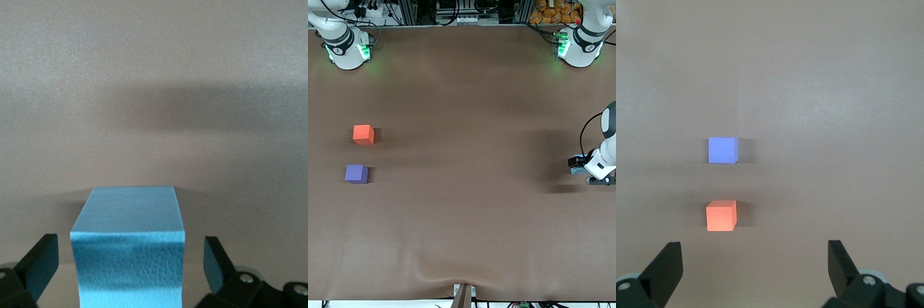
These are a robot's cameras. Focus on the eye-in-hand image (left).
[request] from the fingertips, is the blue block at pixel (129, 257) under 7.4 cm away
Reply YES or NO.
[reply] YES
